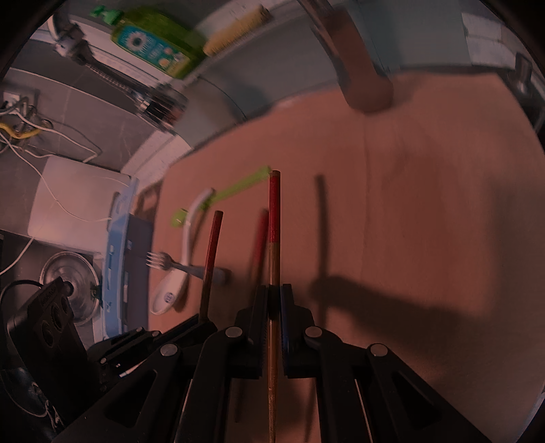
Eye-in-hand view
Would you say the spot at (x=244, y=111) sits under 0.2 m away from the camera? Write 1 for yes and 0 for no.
0
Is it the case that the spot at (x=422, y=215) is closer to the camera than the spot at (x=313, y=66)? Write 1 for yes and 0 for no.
1
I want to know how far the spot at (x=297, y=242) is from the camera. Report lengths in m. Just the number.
0.163
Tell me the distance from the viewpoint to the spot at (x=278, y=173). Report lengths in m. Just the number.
0.134
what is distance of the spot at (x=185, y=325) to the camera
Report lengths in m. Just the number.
0.151
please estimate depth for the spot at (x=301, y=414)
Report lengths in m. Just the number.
0.128
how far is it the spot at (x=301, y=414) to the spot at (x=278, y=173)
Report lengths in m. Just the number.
0.190
